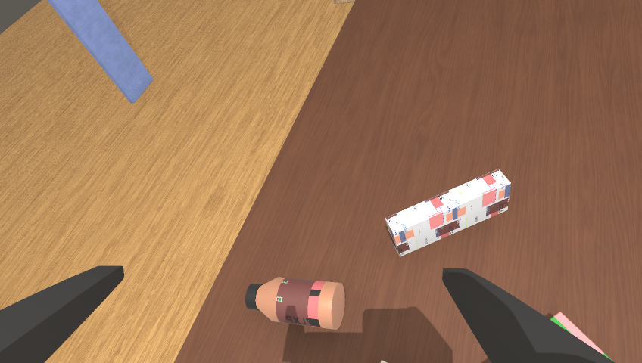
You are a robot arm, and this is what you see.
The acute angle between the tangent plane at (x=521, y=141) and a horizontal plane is 0°.
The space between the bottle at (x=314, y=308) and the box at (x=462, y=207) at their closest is 77 millimetres.
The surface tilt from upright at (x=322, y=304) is 70°.
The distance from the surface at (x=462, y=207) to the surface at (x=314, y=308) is 198 millimetres.
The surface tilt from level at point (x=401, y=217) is 0°.
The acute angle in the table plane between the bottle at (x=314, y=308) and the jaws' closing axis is 13°.
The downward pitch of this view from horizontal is 48°.
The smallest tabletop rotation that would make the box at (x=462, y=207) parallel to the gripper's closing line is 18°.
